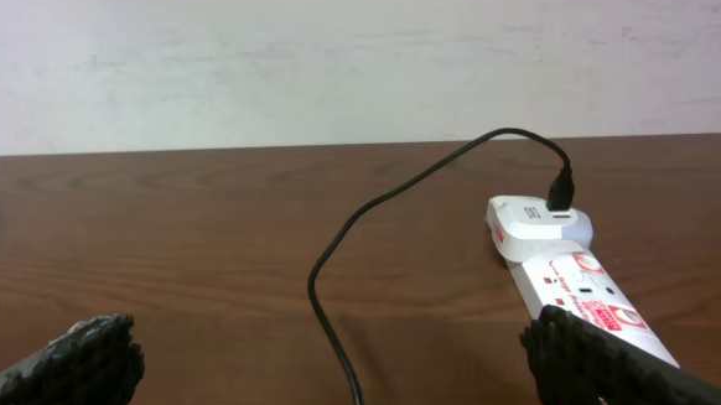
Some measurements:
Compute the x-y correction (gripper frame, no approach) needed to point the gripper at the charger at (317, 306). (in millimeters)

Go 4 millimeters left and 144 millimeters down.

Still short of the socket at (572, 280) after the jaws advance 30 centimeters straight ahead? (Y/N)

N

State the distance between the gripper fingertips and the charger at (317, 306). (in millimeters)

I estimate 242 millimeters.

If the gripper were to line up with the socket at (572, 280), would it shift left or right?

Pretty sure it's right.

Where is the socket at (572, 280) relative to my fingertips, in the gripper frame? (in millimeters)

Go 188 millimeters right, 105 millimeters down and 178 millimeters forward.

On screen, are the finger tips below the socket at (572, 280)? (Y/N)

Y.

